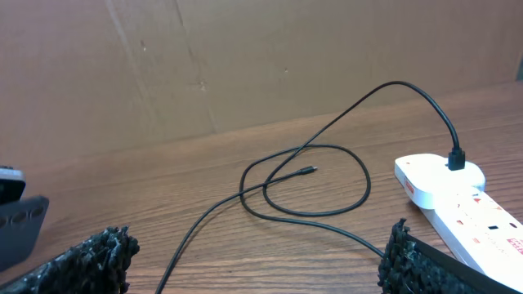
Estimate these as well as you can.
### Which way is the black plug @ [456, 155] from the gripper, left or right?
right

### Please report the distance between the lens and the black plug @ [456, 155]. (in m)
0.268

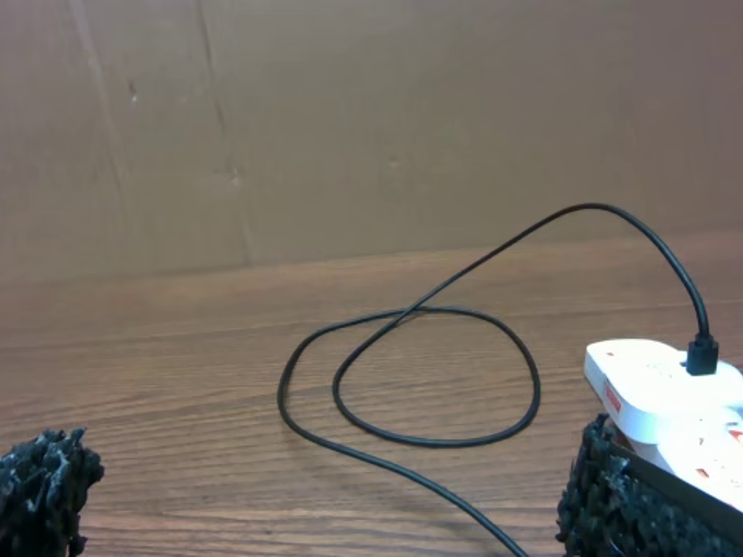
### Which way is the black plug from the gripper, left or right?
right

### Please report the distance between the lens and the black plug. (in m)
0.276

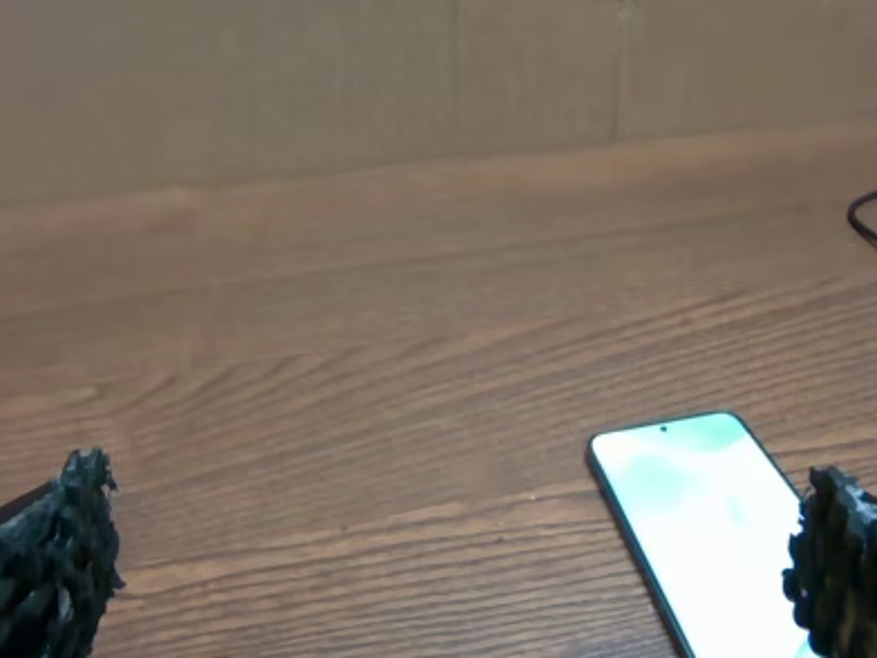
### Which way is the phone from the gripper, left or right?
right

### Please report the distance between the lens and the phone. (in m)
0.301

